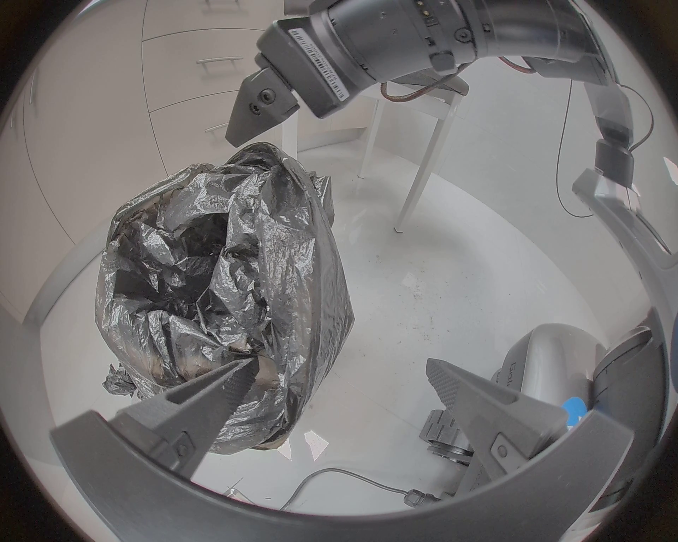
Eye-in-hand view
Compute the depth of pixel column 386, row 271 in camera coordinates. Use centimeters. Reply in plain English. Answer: Looking through the camera, pixel column 386, row 271 is about 46.6 centimetres away.
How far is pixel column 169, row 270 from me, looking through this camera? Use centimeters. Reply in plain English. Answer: In camera coordinates, pixel column 169, row 270 has a depth of 13.0 centimetres.
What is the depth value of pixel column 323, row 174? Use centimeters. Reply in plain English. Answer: The camera's distance to pixel column 323, row 174 comes out to 75.6 centimetres.
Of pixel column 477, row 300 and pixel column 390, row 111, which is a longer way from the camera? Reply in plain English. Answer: Between pixel column 477, row 300 and pixel column 390, row 111, the object deeper in the scene is pixel column 390, row 111.
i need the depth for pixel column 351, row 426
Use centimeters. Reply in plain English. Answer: Relative to the camera, pixel column 351, row 426 sits at a depth of 25.1 centimetres.
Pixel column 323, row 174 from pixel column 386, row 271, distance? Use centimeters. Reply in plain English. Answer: The estimated distance from pixel column 386, row 271 to pixel column 323, row 174 is 55.5 centimetres.
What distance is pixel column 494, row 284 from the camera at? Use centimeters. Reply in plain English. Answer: Pixel column 494, row 284 appears at a camera distance of 51.5 centimetres.
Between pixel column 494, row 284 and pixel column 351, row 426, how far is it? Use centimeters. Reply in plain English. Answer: The segment joining pixel column 351, row 426 and pixel column 494, row 284 has a length of 62.2 centimetres.
